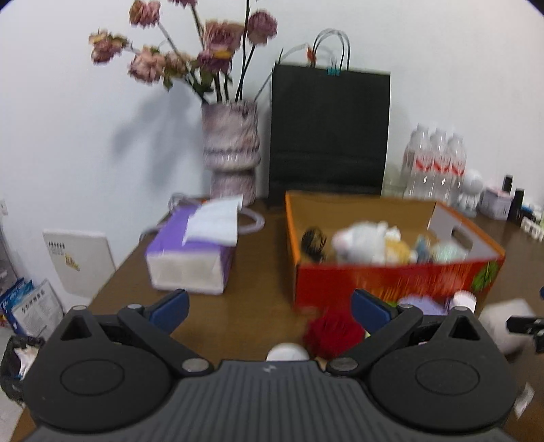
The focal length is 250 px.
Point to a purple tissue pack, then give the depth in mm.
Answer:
(193, 251), 292 mm

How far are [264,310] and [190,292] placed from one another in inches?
4.09

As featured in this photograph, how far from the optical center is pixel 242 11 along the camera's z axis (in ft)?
1.512

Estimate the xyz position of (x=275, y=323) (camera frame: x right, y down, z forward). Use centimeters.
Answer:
(0.6, 10.8, 27.6)

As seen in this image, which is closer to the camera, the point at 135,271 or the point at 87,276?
the point at 135,271

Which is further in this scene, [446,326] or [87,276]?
[87,276]

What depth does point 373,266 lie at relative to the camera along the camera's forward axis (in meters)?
0.254

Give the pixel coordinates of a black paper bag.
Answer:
[328, 132]

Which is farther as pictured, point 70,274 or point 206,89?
point 70,274

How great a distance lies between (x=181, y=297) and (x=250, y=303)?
192 mm

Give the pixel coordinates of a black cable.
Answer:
(312, 239)

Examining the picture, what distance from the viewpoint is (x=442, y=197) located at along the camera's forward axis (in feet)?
1.995

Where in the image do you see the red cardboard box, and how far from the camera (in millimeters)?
(391,282), 265 millimeters

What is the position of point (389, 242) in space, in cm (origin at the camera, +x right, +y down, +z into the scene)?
(16.2, 1.8, 31.9)

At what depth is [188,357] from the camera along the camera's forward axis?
6.3 cm

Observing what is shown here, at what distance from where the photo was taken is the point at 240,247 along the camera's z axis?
17.07 inches

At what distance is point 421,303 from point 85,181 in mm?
951

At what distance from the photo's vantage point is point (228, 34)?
0.331 meters

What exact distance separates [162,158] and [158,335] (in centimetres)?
68.0

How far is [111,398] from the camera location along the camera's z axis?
0.039m

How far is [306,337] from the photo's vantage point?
9.41 inches
